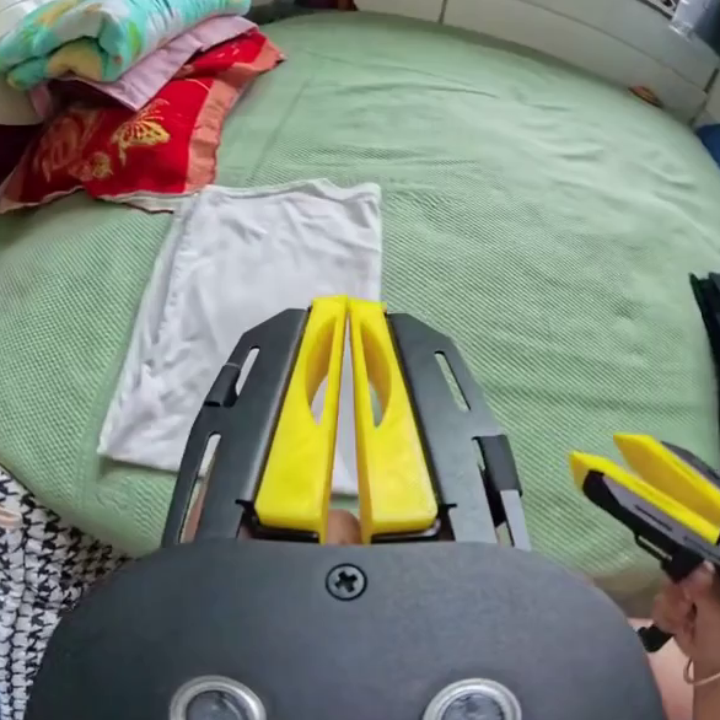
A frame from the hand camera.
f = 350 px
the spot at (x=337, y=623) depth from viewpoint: 46 millimetres
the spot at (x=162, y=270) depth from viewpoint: 398 millimetres
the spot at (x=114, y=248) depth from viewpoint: 400 millimetres
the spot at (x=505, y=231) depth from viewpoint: 454 millimetres
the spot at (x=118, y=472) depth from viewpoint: 306 millimetres
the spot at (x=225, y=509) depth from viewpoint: 65 millimetres
